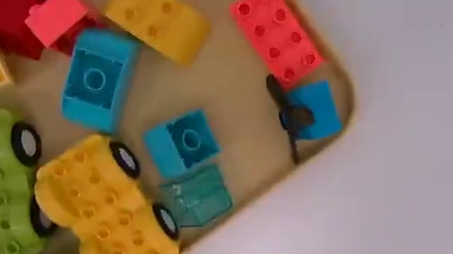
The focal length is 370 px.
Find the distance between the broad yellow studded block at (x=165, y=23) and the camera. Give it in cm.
22 cm
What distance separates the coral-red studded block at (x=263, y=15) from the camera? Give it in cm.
23 cm
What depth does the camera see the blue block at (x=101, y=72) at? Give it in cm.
23 cm
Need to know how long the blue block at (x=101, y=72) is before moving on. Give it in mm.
61 mm
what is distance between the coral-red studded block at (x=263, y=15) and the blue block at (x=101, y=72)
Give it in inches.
4 in
